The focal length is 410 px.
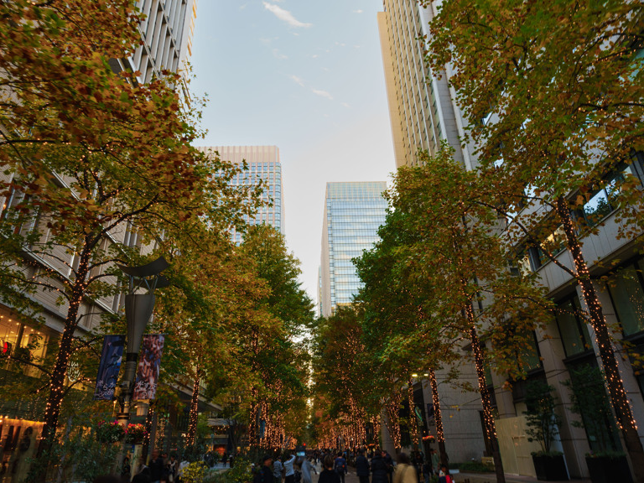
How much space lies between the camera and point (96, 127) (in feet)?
20.6

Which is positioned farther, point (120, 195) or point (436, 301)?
point (436, 301)

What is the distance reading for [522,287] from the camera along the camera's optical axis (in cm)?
1434

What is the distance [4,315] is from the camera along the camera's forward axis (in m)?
17.1

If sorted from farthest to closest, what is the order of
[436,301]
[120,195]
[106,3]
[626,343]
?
[436,301] → [120,195] → [626,343] → [106,3]

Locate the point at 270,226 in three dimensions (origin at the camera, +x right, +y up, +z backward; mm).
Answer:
(-4054, 1132, -31287)

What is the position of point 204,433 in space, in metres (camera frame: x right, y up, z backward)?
(-9.82, -15.96, -33.14)

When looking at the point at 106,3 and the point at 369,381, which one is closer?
the point at 106,3

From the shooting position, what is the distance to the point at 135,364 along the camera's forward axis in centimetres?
883

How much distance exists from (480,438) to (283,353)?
15488 millimetres

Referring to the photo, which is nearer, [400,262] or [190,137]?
[190,137]

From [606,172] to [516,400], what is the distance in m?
14.3

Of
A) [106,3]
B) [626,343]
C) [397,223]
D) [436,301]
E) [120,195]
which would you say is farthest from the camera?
[397,223]

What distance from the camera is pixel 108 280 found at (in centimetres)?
2571

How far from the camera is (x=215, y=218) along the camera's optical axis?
11.1m

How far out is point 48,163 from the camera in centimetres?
1199

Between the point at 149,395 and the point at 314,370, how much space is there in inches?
1339

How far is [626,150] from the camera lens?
966 cm

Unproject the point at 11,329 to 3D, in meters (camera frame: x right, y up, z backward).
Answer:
(-14.14, -4.03, -17.67)

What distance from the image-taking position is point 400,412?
151 ft

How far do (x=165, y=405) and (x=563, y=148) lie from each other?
1745cm

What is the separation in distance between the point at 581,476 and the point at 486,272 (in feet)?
35.3

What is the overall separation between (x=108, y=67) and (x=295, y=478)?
14201 mm
